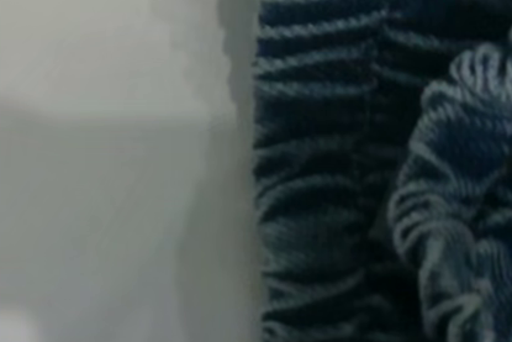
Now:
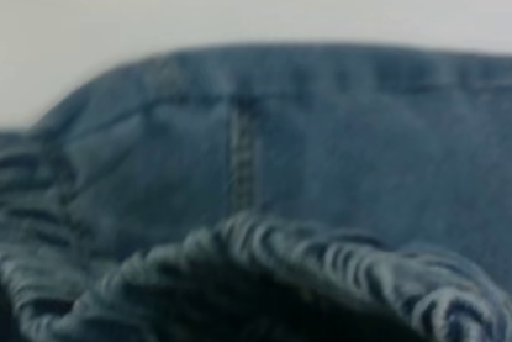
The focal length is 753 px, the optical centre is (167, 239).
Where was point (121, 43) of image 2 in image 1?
out of view
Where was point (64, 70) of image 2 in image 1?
out of view
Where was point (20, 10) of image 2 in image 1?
out of view
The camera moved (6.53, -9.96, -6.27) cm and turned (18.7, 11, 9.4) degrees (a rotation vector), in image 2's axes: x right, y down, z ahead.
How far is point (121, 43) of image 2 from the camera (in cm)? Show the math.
Match in image 1: out of view, so can't triangulate
Depth: about 30.4 cm
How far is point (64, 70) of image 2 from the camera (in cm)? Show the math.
Match in image 1: out of view, so can't triangulate
Depth: about 28.9 cm
